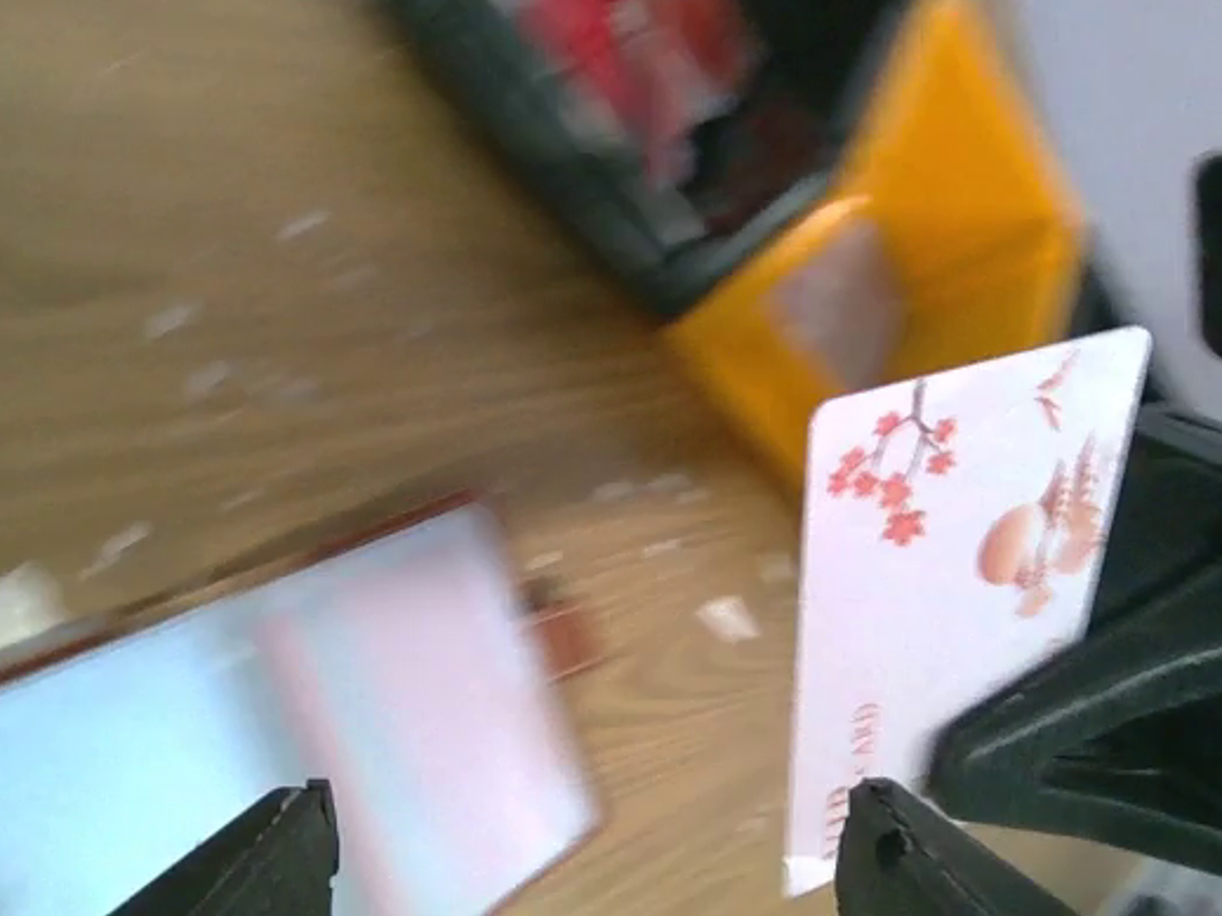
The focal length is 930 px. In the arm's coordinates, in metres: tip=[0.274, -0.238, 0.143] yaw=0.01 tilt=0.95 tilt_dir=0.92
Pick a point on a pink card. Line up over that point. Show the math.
Pink card: at (961, 488)
Spot straight below the gripper: (188, 800)
Gap right in the image: about 0.049 m
Gap up in the image: about 0.042 m
Image right, in the arm's axes = (cos(yaw), sin(yaw)) = (cos(0.01), sin(0.01)) = (1.000, 0.010)
Image up, in the arm's axes = (-sin(yaw), cos(yaw)) = (-0.010, 1.000)
Move = gap right * image right + gap up * image up = 0.049 * (1.000, 0.010) + 0.042 * (-0.010, 1.000) = (0.049, 0.042) m
Goal = tip + move = (0.274, -0.238) + (0.049, 0.042) = (0.323, -0.196) m
Distance to move = sqrt(0.049^2 + 0.042^2) = 0.065 m
Lined up already (within 0.02 m)? 0.065 >= 0.02, so no
